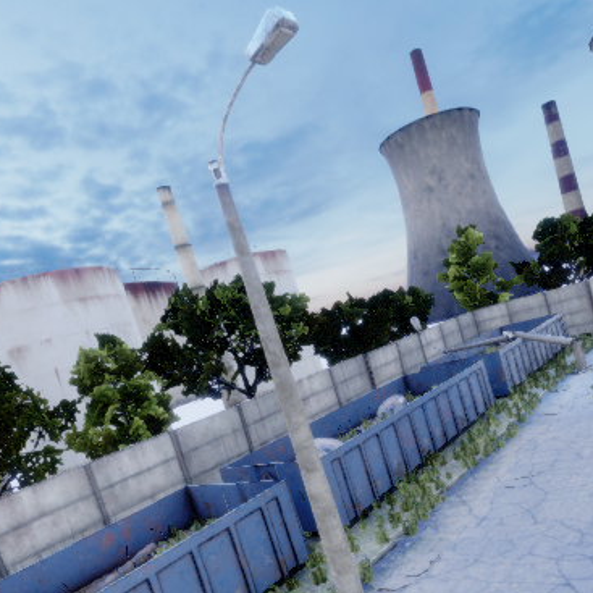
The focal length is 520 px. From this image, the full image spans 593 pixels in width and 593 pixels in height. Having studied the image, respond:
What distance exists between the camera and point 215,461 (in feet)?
63.5

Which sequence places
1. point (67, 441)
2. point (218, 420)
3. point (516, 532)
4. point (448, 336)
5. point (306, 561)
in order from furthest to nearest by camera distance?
point (448, 336) > point (67, 441) > point (218, 420) > point (306, 561) > point (516, 532)

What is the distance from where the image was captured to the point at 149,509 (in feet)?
47.2

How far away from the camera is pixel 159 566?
974 centimetres

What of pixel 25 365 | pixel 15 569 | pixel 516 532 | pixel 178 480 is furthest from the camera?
pixel 25 365

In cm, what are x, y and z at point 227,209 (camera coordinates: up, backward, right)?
(147, -981, -118)

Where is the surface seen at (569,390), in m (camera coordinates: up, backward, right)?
(-4.10, -20.96, 11.94)

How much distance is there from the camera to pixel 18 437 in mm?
17477

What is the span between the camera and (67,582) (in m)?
12.5

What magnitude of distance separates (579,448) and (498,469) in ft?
8.12

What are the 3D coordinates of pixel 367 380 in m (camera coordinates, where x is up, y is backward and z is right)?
(-4.63, -27.25, 3.87)

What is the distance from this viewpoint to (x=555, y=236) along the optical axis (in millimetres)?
39094

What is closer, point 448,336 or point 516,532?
point 516,532

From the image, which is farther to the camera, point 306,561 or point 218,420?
point 218,420

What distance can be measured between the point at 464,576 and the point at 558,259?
108 ft

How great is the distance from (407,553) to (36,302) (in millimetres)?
44493

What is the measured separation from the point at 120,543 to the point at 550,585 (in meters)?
10.8

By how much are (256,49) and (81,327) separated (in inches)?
1756

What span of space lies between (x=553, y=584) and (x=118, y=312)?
48.9 m

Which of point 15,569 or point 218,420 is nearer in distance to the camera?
point 15,569

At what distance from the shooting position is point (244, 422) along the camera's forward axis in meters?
20.7

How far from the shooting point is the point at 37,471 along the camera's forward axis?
17148mm

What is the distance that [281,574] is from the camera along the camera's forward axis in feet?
38.1
